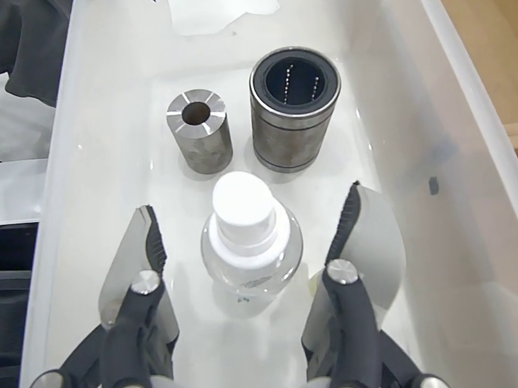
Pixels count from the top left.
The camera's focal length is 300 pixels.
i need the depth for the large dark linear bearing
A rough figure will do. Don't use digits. One hundred fifty-eight millimetres.
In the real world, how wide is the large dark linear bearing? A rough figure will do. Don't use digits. Forty-six millimetres.
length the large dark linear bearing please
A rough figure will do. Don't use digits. Seventy-nine millimetres.
